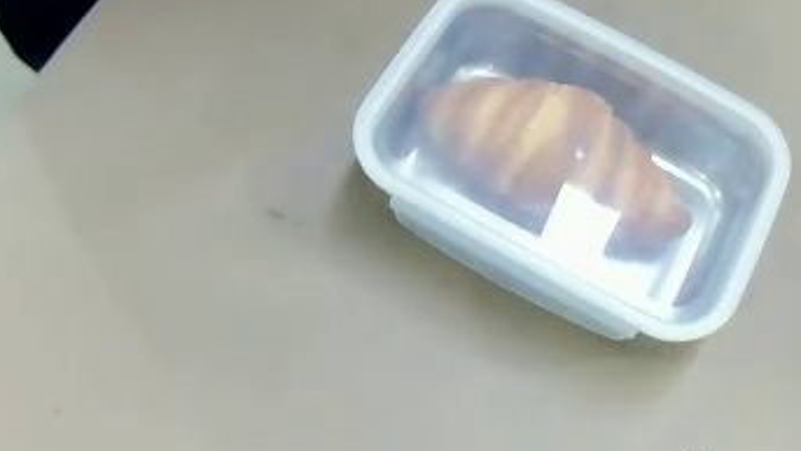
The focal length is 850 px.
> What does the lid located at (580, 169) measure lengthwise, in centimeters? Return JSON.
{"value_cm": 19.6}
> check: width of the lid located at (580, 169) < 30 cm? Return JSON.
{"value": true}
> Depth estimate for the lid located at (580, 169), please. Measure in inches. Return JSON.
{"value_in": 15.9}
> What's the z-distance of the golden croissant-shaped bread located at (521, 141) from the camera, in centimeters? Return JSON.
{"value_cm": 40.6}
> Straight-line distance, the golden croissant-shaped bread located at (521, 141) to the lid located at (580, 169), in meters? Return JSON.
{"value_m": 0.031}
